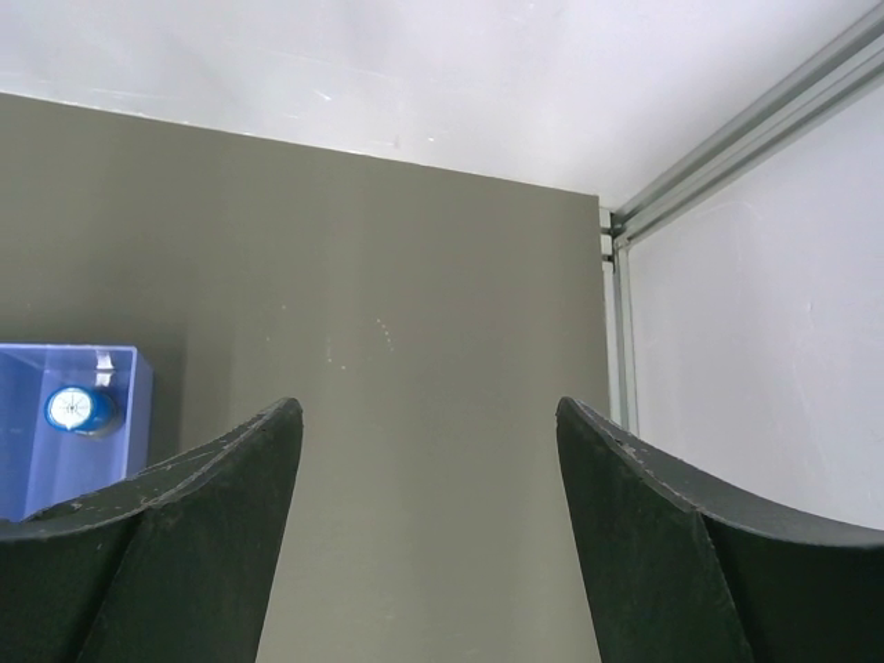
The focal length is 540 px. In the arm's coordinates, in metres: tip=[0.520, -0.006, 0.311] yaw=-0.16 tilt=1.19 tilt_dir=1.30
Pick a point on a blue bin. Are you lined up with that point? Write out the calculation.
Blue bin: at (50, 466)
Where the gripper would land if lowered straight down: (334, 471)
Gap right in the picture ~ -0.189 m
Gap up in the picture ~ -0.001 m
Picture right, in the arm's axes = (cos(yaw), sin(yaw)) = (cos(-0.16), sin(-0.16)) = (0.987, -0.159)
Picture up, in the arm's axes = (-sin(yaw), cos(yaw)) = (0.159, 0.987)
Move = gap right * picture right + gap up * picture up = -0.189 * (0.987, -0.159) + (-0.001) * (0.159, 0.987) = (-0.187, 0.029) m
New position = tip + move = (0.520, -0.006) + (-0.187, 0.029) = (0.333, 0.023) m
Length of the move = sqrt((-0.187)**2 + 0.029**2) = 0.189 m
Lined up (within 0.02 m)? 0.189 >= 0.02, so no
